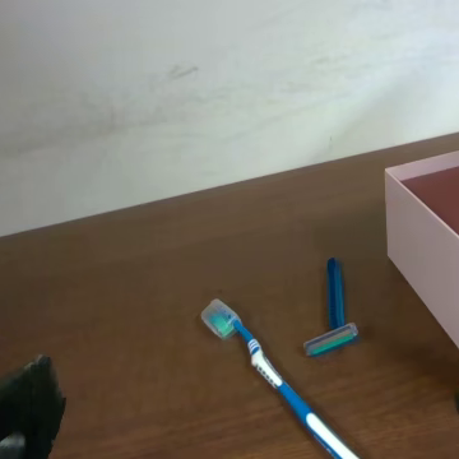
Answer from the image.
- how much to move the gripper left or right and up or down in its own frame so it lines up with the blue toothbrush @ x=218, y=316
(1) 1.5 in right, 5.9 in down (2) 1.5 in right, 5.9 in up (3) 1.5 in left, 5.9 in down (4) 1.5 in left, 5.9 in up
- (3) 1.5 in left, 5.9 in down
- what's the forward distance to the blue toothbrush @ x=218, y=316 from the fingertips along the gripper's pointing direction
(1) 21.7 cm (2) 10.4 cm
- (1) 21.7 cm
